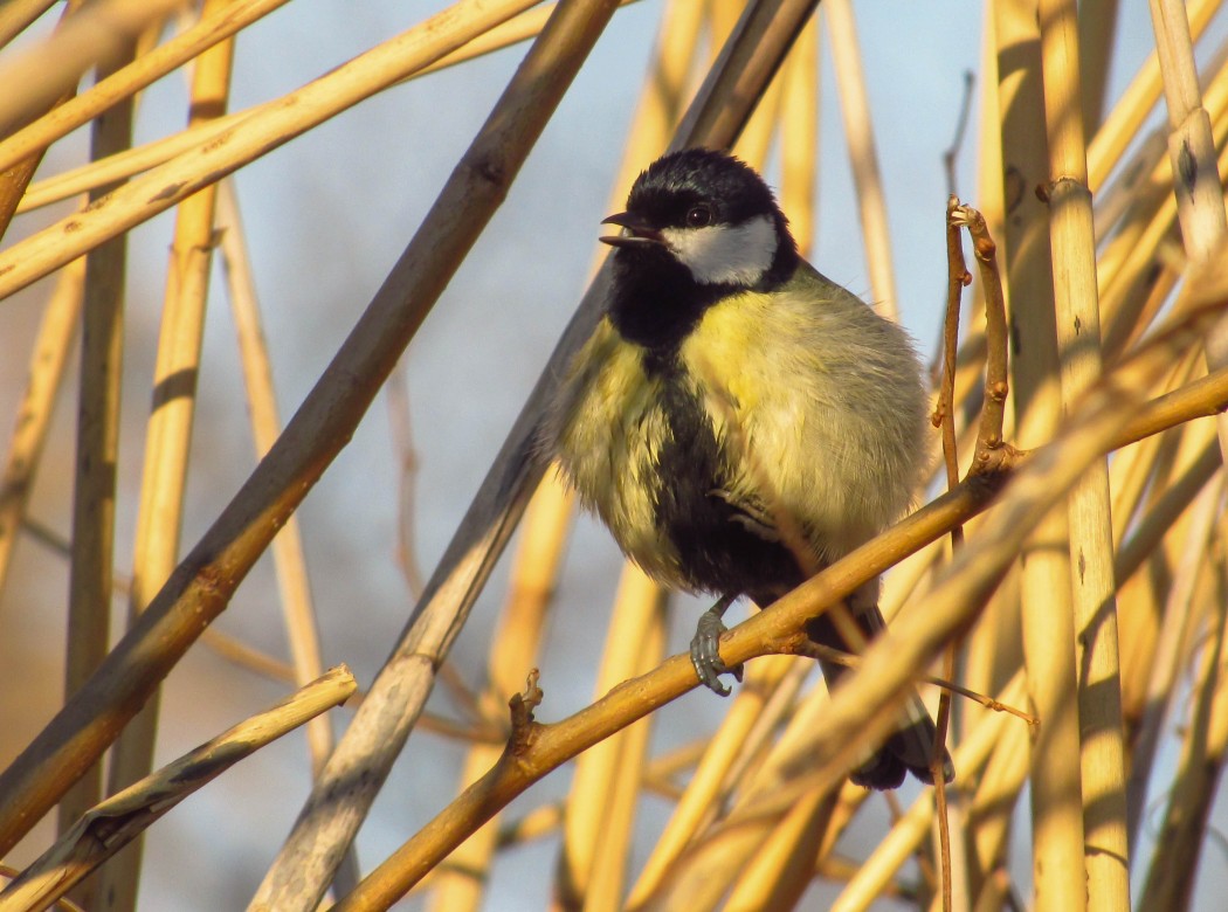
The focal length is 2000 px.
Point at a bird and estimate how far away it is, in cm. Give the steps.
Position in the image: (740, 418)
Edges: (653, 163), (874, 786)
Size in pixels = sqrt((874 - 653)^2 + (786 - 163)^2) = 661 px
Physical size: about 12.2 cm
Depth = focal length * physical size / size in pixels = 2000 * 12.2 / 661 = 36.9 cm
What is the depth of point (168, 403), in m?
0.340
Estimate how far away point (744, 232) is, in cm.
39.3
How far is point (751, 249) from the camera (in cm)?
39.1
